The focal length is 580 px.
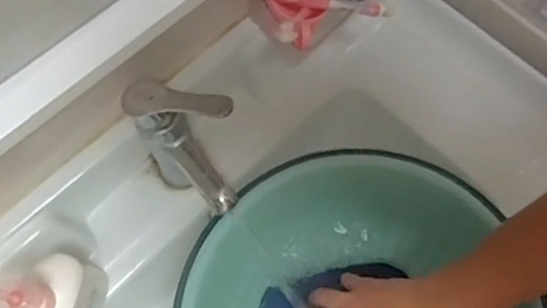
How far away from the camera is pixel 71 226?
66.0 centimetres

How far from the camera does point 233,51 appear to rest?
717 millimetres

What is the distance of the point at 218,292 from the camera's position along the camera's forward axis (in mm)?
610

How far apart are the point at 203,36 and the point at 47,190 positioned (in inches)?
9.79

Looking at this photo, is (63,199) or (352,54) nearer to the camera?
(63,199)

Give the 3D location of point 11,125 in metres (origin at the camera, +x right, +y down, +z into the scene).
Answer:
(-0.172, -0.019, 0.382)

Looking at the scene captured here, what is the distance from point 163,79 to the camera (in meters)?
0.681

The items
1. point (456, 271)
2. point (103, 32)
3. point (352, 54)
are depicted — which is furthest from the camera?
point (352, 54)

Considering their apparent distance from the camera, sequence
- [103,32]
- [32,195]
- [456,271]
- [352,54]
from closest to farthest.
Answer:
[103,32], [456,271], [32,195], [352,54]

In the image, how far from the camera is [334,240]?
26.81 inches

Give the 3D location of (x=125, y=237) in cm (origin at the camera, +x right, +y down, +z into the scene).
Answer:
(-17.8, 9.9, 70.9)

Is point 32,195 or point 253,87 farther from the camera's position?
point 253,87

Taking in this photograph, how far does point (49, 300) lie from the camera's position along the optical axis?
0.541m

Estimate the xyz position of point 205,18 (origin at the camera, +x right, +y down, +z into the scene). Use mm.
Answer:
(-81, -163, 685)

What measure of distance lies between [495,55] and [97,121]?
0.509 meters

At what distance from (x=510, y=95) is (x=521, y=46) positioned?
66 mm

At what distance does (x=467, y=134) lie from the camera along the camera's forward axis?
0.755 m

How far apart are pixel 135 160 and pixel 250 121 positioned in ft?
0.500

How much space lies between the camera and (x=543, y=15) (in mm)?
679

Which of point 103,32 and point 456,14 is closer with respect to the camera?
point 103,32

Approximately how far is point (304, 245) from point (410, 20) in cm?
33.9

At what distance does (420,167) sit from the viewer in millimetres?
604

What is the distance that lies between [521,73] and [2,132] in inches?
24.44
